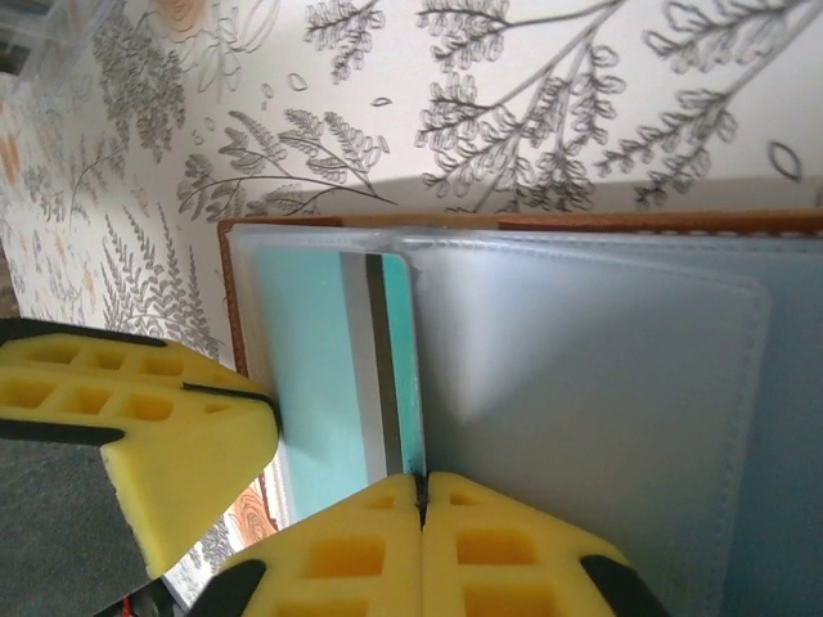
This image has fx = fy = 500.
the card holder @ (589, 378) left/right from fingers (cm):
2.5 to the right
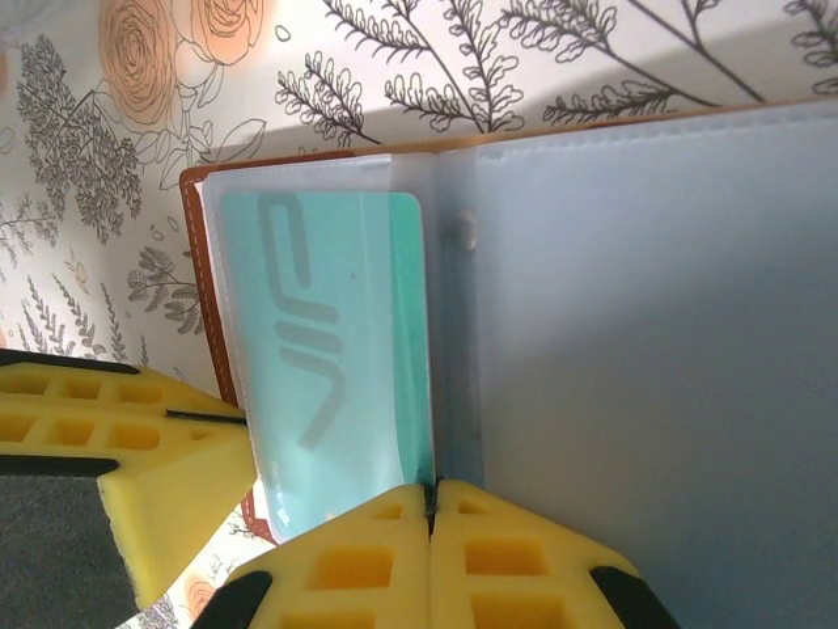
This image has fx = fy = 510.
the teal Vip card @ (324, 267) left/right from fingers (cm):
1.9 to the left
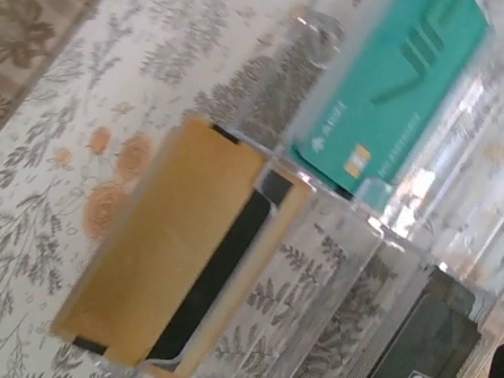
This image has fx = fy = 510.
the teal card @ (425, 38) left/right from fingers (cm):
6.8 to the right
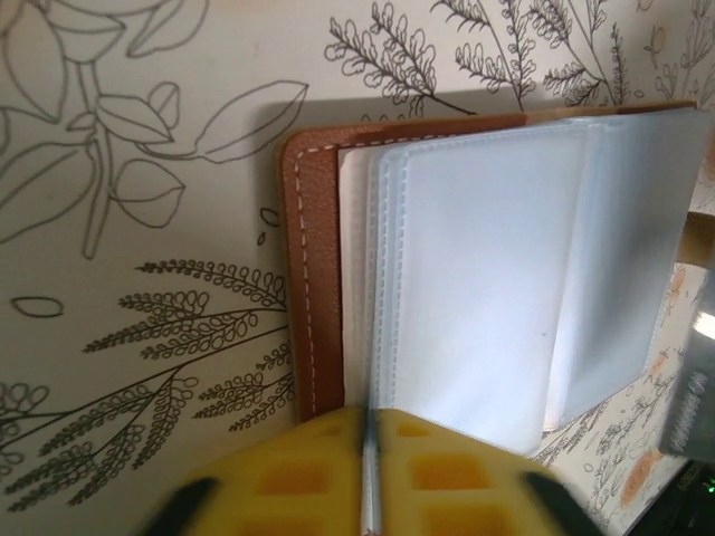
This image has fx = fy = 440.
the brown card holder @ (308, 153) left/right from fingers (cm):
1.0 to the left
